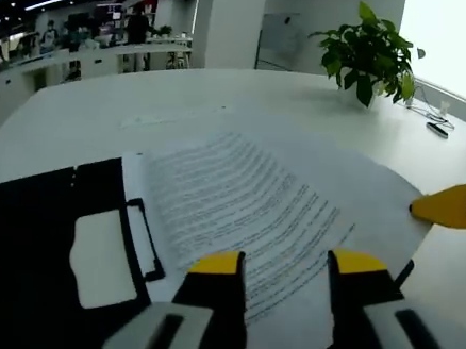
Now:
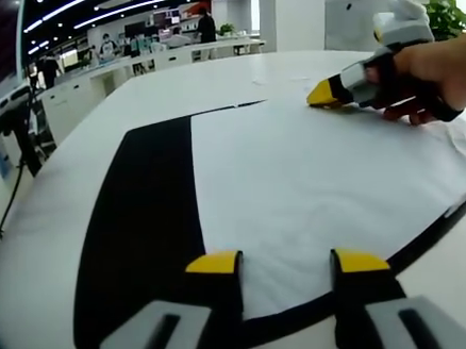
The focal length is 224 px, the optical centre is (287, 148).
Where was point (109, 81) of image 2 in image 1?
[40, 78]
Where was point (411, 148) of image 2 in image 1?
hidden
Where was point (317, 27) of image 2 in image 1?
[251, 38]
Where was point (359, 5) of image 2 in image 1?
[297, 20]
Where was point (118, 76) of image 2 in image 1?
[50, 73]
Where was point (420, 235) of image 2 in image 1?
out of view
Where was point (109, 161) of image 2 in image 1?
out of view
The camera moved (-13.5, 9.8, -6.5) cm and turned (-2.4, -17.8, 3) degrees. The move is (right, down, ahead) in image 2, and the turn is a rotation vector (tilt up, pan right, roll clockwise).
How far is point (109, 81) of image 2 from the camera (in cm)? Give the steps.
Match in image 1: (40, 78)
Lens distortion: too large to triangulate
Depth: about 206.6 cm
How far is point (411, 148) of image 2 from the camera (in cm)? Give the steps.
Match in image 1: hidden, so can't triangulate
Depth: about 20.7 cm
